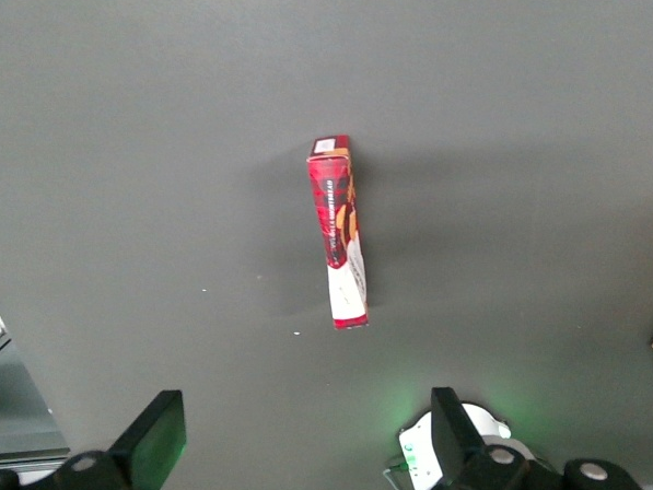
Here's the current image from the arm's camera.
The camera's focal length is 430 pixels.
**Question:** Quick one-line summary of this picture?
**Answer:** It's a gripper-camera view of a slim printed carton lying on a flat, mostly empty surface.

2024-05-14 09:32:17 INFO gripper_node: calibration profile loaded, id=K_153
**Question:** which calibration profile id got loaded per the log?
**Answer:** K_153

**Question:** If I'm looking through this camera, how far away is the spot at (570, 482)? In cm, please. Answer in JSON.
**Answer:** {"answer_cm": 9.2}

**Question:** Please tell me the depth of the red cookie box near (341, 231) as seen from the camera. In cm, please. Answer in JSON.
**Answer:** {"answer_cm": 46.1}

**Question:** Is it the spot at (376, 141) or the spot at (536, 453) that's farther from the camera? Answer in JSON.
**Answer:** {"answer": "spot at (536, 453)"}

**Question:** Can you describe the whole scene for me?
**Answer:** A long, narrow red and white package lies on a plain grey surface near the middle of the view. Black gripper parts come in from the bottom left and bottom right, with a white device and a green glow near the right one. A greyish, metallic-looking item is partly visible at the lower left edge.

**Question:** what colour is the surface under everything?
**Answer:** The surface is grey.

